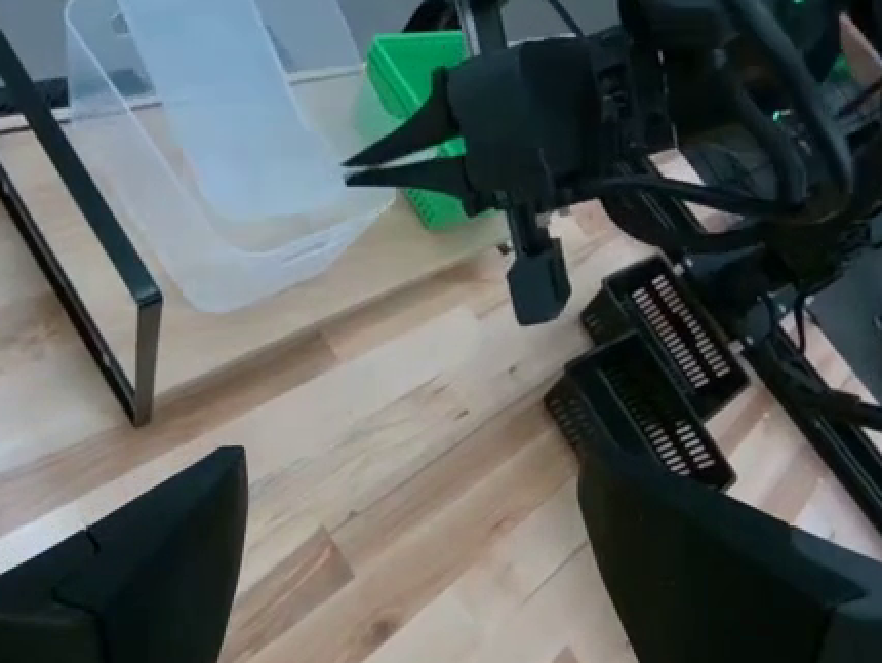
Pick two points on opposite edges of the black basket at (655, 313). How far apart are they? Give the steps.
Physical size ≈ 16.8 cm
Opposite edges: (610, 278), (721, 405)
Apparent size = sqrt((721 - 610)^2 + (405 - 278)^2) = 169 px
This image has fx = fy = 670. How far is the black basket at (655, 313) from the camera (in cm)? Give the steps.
Depth = focal length * physical size / apparent size = 670 * 16.8 / 169 = 66.6 cm
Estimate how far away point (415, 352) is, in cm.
54.5
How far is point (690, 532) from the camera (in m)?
0.076
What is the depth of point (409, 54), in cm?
55.3
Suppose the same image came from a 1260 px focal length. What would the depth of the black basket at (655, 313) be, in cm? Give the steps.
Depth = focal length * physical size / apparent size = 1260 * 16.8 / 169 = 125.3 cm
